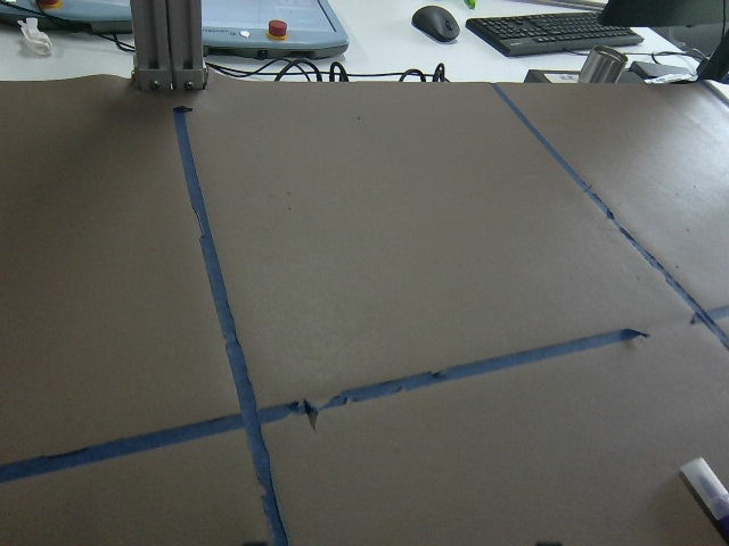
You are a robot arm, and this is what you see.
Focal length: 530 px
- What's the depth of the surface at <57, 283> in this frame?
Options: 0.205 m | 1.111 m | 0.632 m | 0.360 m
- 0.360 m
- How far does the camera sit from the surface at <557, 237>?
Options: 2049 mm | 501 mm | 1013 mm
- 501 mm
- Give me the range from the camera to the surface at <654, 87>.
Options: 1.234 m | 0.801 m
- 0.801 m
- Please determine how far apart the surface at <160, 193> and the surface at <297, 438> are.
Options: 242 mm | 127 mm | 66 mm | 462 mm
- 242 mm
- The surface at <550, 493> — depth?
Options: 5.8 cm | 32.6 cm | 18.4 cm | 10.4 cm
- 32.6 cm
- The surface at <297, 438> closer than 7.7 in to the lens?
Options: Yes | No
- No
